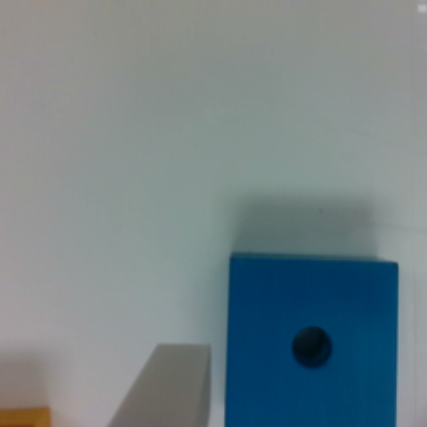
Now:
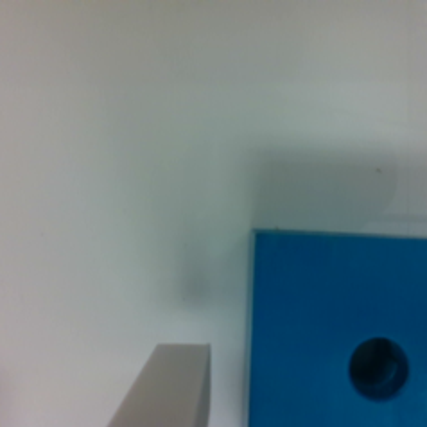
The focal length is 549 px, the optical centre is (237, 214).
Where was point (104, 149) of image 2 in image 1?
[128, 199]
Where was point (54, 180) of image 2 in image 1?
[94, 221]
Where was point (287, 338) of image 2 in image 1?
[251, 327]
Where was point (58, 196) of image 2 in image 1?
[97, 232]
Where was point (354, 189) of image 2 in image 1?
[302, 223]
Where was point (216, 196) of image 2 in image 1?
[205, 230]
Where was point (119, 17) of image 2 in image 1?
[137, 108]
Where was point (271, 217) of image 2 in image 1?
[245, 244]
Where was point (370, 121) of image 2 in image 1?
[313, 176]
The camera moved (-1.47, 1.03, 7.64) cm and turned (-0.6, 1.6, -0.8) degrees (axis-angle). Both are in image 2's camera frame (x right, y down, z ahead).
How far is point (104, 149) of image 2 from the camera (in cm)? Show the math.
Same point in image 1: (128, 199)
Lens distortion: small
Corrected for the turn = (128, 199) rotated by (0.6, -1.6, 0.8) degrees = (112, 192)
Shift in y = 192 - 149 = 43 px
Pixels from centre = 192 - 214 = -22 px
Depth = (focal length * move down - pixels from centre * move ahead) / shift = (549 * 1.03 - (-22) * 7.64) / 43 = (565.47 - (-168.08)) / 43 = 733.55 / 43 = 17.1 cm
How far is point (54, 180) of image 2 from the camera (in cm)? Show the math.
Same point in image 1: (94, 221)
Lens distortion: small
Corrected for the turn = (94, 221) rotated by (0.6, -1.6, 0.8) degrees = (77, 213)
Shift in y = 213 - 180 = 33 px
Pixels from centre = 213 - 214 = -1 px
Depth = (focal length * move down - pixels from centre * move ahead) / shift = (549 * 1.03 - (-1) * 7.64) / 33 = (565.47 - (-7.64)) / 33 = 573.11 / 33 = 17.4 cm
